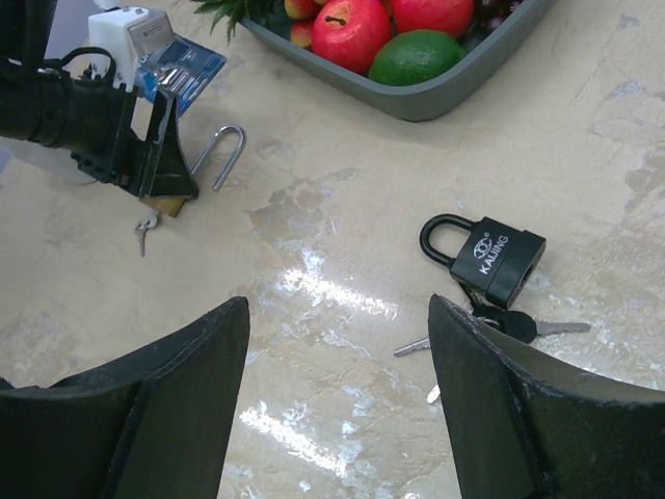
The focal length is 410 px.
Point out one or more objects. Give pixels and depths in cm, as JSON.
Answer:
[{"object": "black padlock", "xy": [497, 260], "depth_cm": 28.9}, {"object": "white adapter", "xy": [125, 31], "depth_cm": 33.5}]

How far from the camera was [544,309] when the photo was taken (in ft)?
0.96

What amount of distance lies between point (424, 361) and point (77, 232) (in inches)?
17.90

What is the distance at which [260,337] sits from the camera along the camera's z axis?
36.5 cm

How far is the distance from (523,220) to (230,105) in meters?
0.36

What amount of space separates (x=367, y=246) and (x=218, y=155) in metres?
0.22

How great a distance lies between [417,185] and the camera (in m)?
0.36

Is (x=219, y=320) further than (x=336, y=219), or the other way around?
(x=336, y=219)

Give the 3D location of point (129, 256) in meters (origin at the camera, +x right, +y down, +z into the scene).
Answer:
(-0.239, 0.000, 0.460)

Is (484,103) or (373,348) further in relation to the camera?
(484,103)

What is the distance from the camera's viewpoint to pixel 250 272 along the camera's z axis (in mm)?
393

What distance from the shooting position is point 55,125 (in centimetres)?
31.9

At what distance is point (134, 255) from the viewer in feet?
1.50

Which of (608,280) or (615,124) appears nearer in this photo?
(608,280)

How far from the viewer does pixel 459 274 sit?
301 millimetres

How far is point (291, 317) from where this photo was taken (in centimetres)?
36.2

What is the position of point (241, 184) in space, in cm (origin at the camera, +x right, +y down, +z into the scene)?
(-10.6, -7.6, 43.7)

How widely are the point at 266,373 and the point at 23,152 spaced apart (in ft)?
1.28
